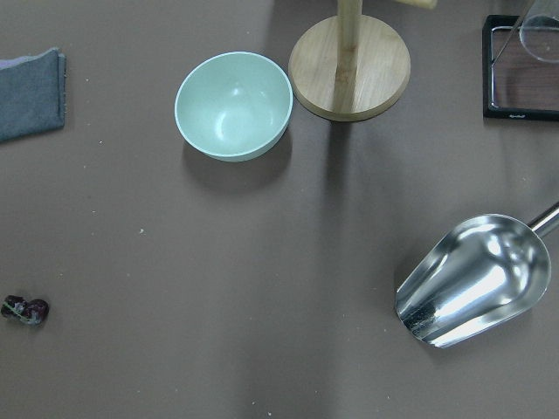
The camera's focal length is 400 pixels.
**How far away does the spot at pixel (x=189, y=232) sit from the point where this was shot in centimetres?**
~47.3cm.

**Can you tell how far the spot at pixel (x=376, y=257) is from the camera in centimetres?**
~43.9cm.

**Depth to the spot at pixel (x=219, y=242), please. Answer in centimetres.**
~46.5cm.

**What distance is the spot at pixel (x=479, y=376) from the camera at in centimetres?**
~39.3cm.

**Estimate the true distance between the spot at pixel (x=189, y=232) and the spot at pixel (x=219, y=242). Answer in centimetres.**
~3.8cm.

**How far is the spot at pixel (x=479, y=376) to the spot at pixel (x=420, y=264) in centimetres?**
~12.0cm.

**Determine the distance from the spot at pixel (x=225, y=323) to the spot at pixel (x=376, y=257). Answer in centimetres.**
~17.8cm.

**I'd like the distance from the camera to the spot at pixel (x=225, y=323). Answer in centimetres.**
~43.7cm.

